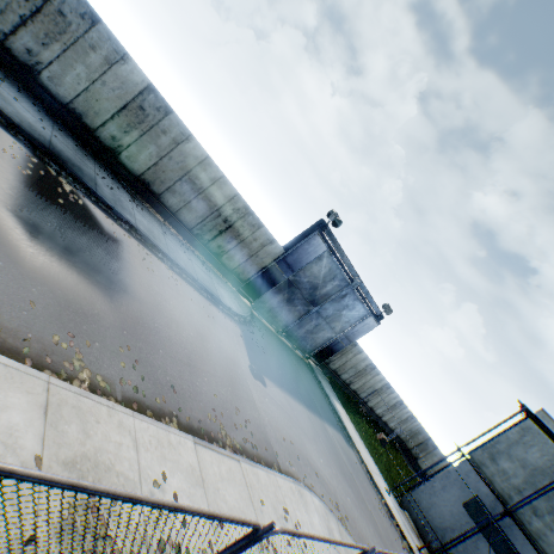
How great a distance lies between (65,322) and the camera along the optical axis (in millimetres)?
7005

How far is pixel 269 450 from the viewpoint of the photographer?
40.3 ft

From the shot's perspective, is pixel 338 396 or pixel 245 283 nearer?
pixel 245 283

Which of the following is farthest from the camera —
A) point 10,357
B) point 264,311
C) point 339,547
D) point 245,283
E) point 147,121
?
point 264,311

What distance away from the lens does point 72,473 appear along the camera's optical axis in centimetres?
514

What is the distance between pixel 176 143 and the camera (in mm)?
14592

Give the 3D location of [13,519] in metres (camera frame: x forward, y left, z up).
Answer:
(4.15, 2.86, -2.60)

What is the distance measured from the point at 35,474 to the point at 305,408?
1816 centimetres

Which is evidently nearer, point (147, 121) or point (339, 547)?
point (339, 547)

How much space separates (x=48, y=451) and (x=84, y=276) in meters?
4.48

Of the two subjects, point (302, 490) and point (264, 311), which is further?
point (264, 311)

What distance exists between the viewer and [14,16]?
1006 centimetres

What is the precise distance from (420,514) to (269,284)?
54.3 ft

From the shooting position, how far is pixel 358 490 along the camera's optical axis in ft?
62.6

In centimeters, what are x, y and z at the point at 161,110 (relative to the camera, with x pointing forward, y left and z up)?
(1353, 437, 633)

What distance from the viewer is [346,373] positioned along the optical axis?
3279 cm

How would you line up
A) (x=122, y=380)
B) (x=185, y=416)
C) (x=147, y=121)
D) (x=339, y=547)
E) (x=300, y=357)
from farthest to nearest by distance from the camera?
(x=300, y=357) → (x=147, y=121) → (x=339, y=547) → (x=185, y=416) → (x=122, y=380)

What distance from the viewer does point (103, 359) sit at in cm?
743

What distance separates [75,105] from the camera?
12264 millimetres

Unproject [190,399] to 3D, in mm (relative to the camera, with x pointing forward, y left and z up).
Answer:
(9700, 2197, -2996)

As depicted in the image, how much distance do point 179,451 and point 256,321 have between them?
14.1 metres

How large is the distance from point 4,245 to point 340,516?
548 inches

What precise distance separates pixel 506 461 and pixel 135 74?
91.7 ft
